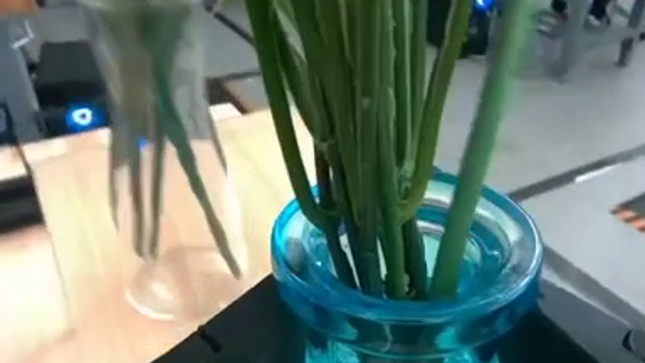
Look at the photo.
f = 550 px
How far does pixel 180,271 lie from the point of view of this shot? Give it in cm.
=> 25.3 cm.
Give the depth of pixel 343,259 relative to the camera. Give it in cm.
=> The depth is 9.2 cm.
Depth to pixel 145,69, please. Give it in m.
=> Roughly 0.204 m from the viewpoint.
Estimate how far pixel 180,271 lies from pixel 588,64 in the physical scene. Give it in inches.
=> ~143.5 in
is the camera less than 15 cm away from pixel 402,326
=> Yes.
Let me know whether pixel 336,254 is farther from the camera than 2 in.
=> Yes.
